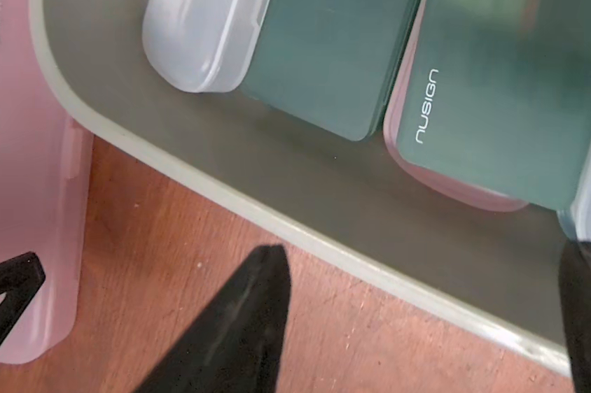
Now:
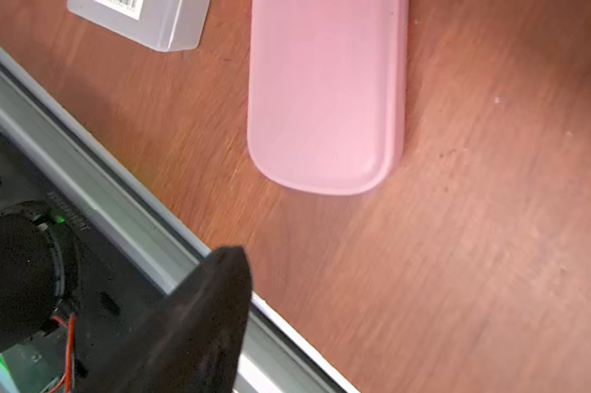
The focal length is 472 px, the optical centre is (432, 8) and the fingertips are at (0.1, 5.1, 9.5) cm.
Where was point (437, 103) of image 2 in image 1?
[156, 273]
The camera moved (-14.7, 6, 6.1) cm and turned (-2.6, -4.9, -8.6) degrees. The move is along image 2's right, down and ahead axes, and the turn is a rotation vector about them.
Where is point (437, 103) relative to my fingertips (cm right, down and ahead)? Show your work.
In image 1: (156, 273)
Lens distortion: small
Without the rotation = (156, 273) rotated by (2.6, 4.9, 8.6) degrees = (181, 196)
Disparity in x = 181 - 437 = -256 px
Pixels from centre = 181 - 432 = -251 px
Depth = (focal length * move right - pixels from centre * move ahead) / disparity = (472 * (-14.7) - (-251) * 6.1) / (-256) = (-6938.4 - (-1531.1)) / (-256) = -5407.3 / (-256) = 21.1 cm
Right of the camera: about 0.2 cm
Down from the camera: about 4.0 cm
Offset = (right, down, depth) - fingertips = (0.2, 4.0, 21.1) - (0.1, 5.1, 9.5) = (0.1, -1.1, 11.6) cm
Between the fingers? no
